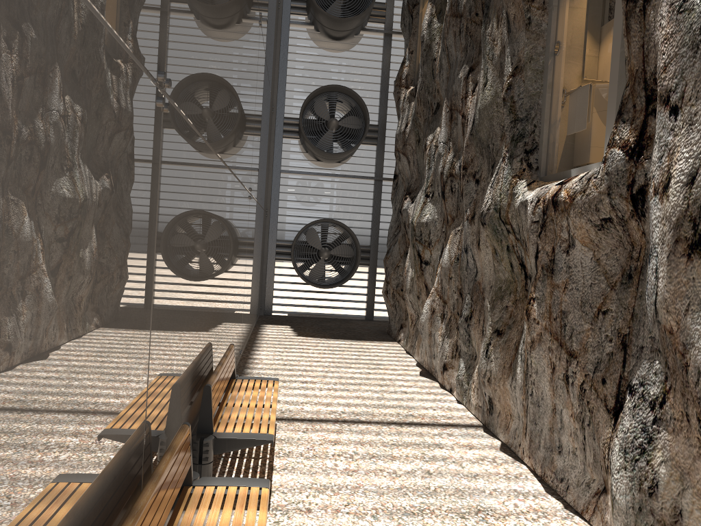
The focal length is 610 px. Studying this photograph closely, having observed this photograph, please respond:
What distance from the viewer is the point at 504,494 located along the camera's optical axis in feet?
15.6

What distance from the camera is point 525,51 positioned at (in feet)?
19.5

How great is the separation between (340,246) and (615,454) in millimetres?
10737

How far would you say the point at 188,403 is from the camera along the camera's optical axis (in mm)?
4248

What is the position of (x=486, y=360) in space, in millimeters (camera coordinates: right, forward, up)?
(1436, 6417, -1031)

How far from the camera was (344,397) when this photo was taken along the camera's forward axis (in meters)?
7.43

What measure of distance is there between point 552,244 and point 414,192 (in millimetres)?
6771

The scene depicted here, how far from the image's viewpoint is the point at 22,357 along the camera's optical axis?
1.51m

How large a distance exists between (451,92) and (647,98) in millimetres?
5164

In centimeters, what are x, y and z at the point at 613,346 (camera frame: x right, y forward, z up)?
(181, 419, -57)

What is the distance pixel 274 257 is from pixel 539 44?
1014 centimetres

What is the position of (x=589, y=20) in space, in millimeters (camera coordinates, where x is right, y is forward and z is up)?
(2265, 5763, 2297)

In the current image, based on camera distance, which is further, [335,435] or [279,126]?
[279,126]

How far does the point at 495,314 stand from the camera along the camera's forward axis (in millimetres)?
6434

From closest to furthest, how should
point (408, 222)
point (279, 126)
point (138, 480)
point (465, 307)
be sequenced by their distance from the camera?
point (138, 480)
point (465, 307)
point (408, 222)
point (279, 126)

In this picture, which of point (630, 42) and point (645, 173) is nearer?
point (645, 173)

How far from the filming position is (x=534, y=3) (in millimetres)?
5870

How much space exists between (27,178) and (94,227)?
1.73 ft

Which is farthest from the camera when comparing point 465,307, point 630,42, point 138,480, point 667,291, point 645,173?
point 465,307

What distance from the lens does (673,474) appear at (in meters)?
3.32

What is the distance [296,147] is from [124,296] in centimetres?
1314

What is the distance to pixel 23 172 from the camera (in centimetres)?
145

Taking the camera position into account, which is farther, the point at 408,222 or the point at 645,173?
the point at 408,222
